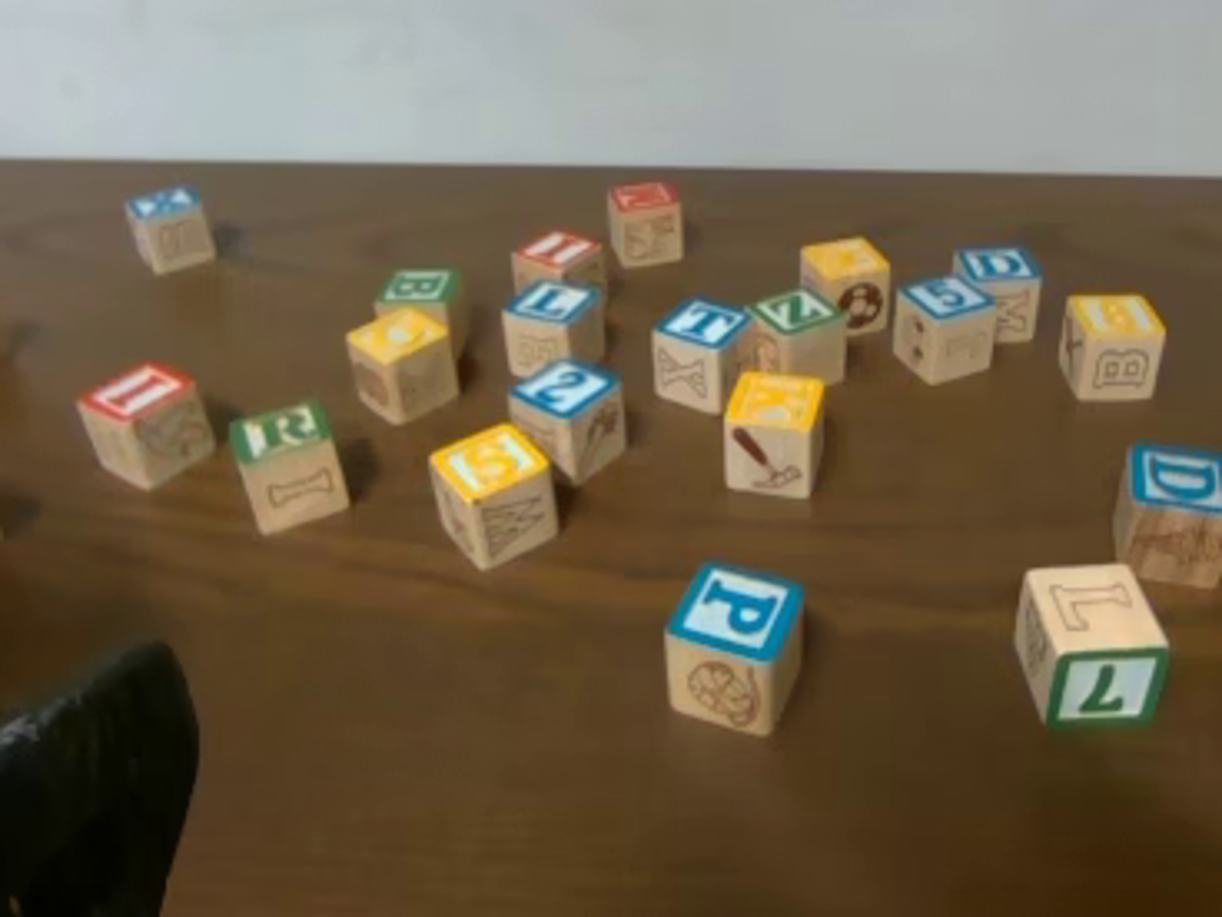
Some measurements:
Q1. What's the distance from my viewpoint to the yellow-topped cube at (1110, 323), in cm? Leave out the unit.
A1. 41.3

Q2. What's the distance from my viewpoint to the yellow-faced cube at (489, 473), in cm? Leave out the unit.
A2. 34.3

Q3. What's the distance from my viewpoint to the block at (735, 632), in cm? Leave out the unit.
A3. 28.5

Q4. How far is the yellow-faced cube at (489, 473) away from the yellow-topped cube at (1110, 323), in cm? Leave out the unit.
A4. 23.9

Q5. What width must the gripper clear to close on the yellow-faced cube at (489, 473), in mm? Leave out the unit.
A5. 38

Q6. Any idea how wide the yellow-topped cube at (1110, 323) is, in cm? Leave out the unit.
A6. 3.7

